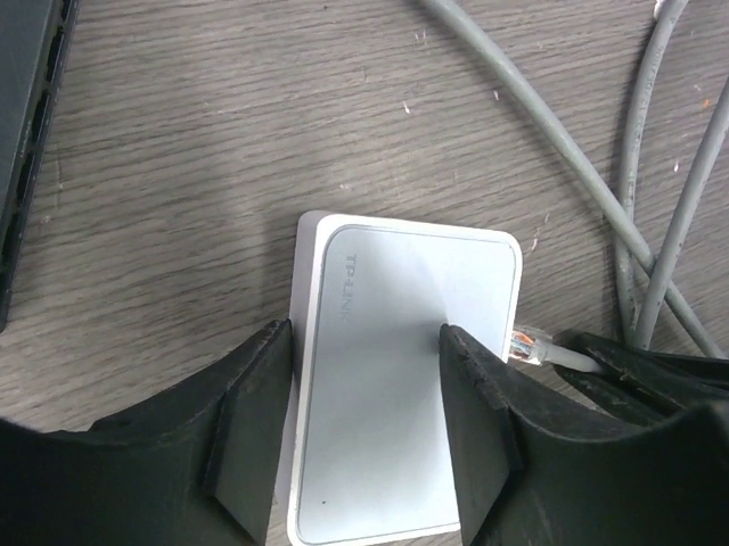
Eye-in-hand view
1. If you measured straight from the surface at (534, 512) to the surface at (26, 315) with a ruler, what would you get in cm?
13
2. What's the distance to the surface at (559, 98) from the camera position in cm?
18
3. At what distance from the camera does the surface at (534, 512) appear in cm?
6
4. the surface at (422, 88) further from lens than the surface at (26, 315)
Yes
5. How far into the scene is the surface at (294, 501), counting from the camera in cm?
14
6. Guess how far the surface at (218, 218) is from the lens. (Unit: cm)
14
7. what is distance between the surface at (422, 88) and the surface at (559, 98)
(Unit: cm)
6
